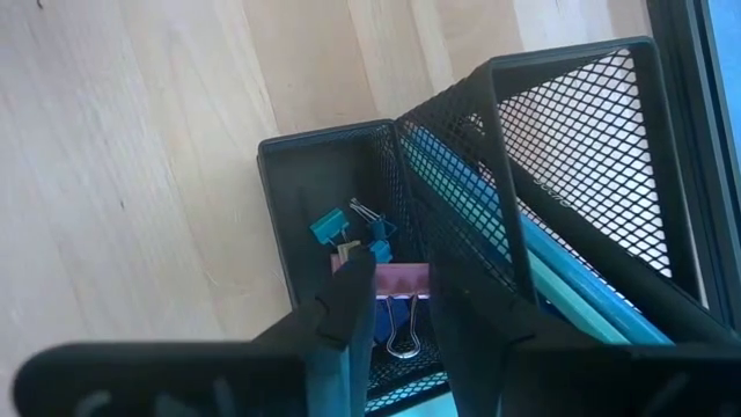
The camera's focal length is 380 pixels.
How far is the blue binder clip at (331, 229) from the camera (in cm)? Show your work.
Actual size ≈ 1.5 cm
Endpoints: (318, 238), (346, 220)
Size in the image = √((346 - 318)² + (238 - 220)²) = 33 px
Distance from the camera = focal length × actual size / size in the image = 380 × 1.5 / 33 = 17.3 cm
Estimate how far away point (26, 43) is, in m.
0.144
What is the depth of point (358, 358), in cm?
7.4
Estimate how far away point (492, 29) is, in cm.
20.8
